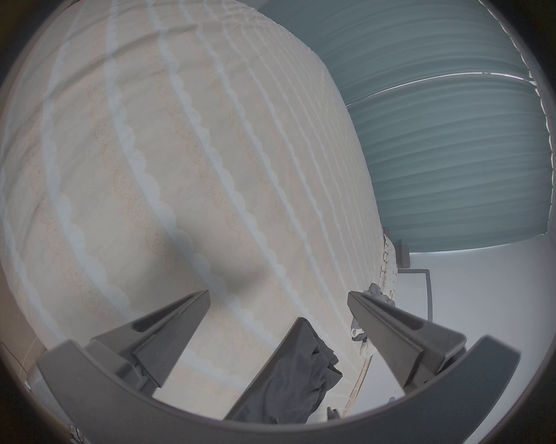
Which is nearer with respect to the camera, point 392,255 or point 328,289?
point 328,289

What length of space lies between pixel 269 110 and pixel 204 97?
0.122 meters

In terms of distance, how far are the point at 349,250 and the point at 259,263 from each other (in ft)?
1.172

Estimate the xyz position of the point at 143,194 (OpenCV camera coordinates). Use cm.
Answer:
(-11.5, -2.3, 10.1)

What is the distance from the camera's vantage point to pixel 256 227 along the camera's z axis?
0.189 meters

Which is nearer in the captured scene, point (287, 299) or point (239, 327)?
point (239, 327)

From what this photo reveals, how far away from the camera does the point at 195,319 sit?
0.232 ft

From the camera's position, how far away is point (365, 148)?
3.890 ft

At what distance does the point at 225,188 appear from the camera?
0.162 m

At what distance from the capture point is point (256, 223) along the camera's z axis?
18.9cm

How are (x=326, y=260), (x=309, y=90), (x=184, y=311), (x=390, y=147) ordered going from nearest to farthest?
(x=184, y=311) → (x=326, y=260) → (x=309, y=90) → (x=390, y=147)

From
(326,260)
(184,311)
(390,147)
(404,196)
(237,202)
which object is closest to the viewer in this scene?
(184,311)

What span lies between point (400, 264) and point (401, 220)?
0.458m

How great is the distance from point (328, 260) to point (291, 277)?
13.4cm

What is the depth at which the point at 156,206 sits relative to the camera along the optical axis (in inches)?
4.32

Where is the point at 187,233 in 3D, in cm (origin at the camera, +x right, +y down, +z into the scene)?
(-8.4, 1.1, 12.9)

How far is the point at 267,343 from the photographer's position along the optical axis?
0.591ft

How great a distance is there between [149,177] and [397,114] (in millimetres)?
1606

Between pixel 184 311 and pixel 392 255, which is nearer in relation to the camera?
pixel 184 311

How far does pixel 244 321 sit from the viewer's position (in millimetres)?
160

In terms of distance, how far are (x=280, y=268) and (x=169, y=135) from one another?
0.213 meters

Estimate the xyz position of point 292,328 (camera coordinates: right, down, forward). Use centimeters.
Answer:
(2.6, 17.9, 22.1)

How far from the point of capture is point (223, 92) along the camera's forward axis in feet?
0.533
